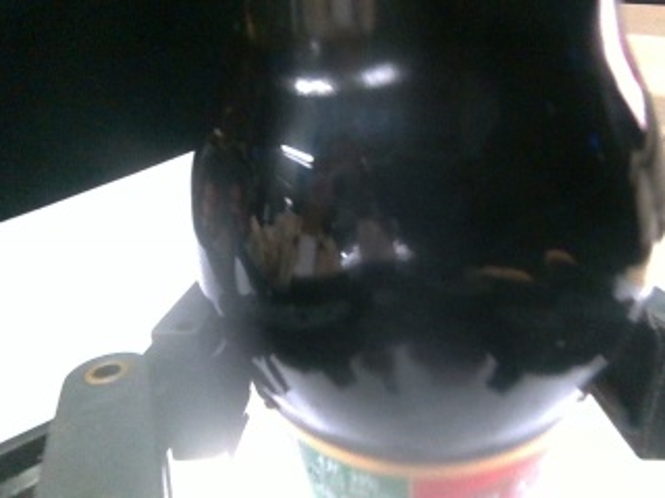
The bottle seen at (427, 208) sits 5 cm from the camera.
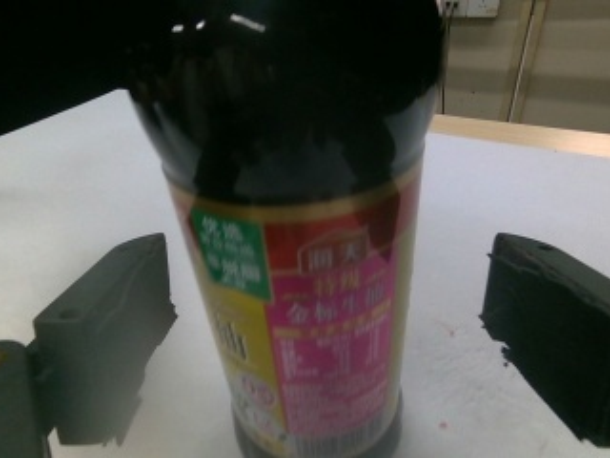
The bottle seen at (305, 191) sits 7 cm from the camera.
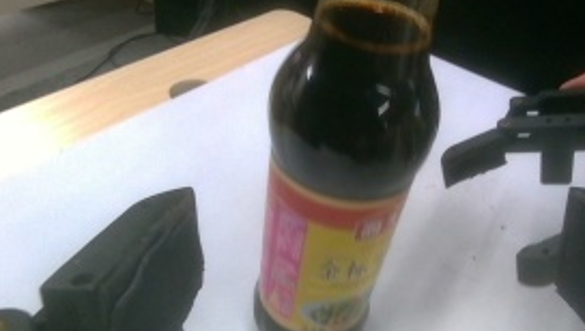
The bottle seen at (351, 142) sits 16 cm from the camera.
